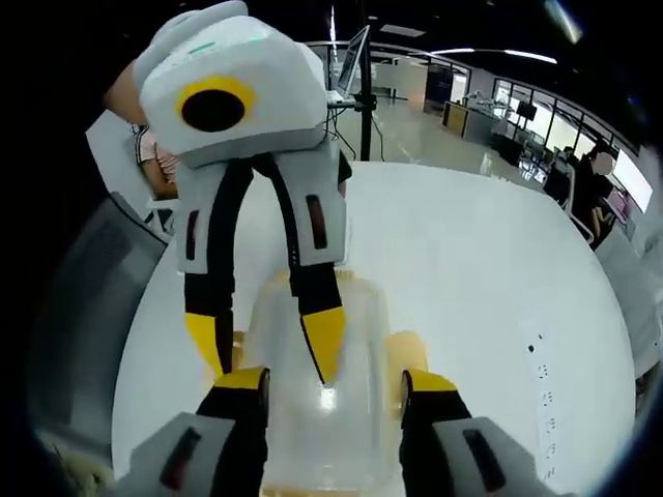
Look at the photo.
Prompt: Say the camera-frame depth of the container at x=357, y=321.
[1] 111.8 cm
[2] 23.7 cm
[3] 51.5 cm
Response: 2

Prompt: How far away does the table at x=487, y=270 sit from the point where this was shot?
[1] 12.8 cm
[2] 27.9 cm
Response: 2

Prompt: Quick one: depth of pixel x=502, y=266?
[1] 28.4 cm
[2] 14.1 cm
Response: 1

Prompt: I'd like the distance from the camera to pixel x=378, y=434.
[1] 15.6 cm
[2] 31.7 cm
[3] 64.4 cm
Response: 1

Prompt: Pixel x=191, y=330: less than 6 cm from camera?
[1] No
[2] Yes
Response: 1

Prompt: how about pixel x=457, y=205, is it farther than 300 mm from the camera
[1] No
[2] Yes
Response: 2

